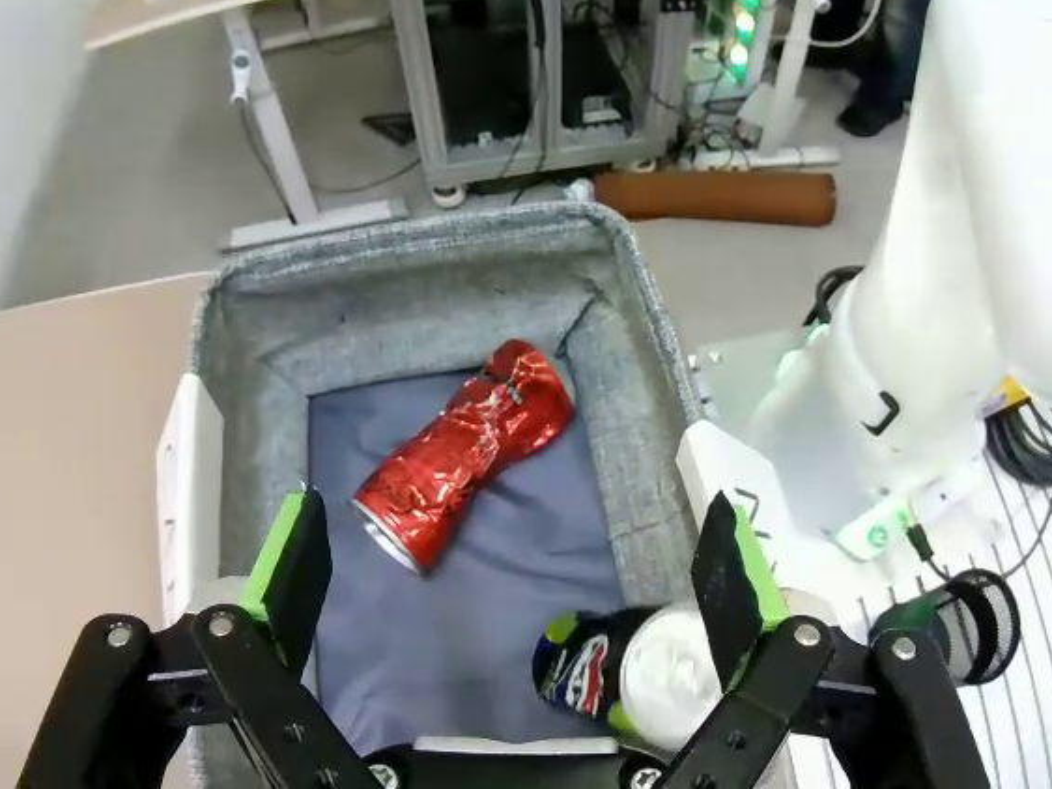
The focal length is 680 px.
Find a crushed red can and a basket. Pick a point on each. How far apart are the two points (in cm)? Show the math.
Crushed red can: at (464, 455), depth: about 37.2 cm
Basket: at (406, 275), depth: about 36.6 cm
Offset across the image: about 10.3 cm
Depth offset = 37.2 - 36.6 = 0.6 cm
Straight-line distance = sqrt(offset across the image^2 + depth offset^2) = sqrt(10.3^2 + 0.6^2) = 10.3 cm
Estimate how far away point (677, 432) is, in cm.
29.5
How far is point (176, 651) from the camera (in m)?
0.095
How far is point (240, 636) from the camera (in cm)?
9.6
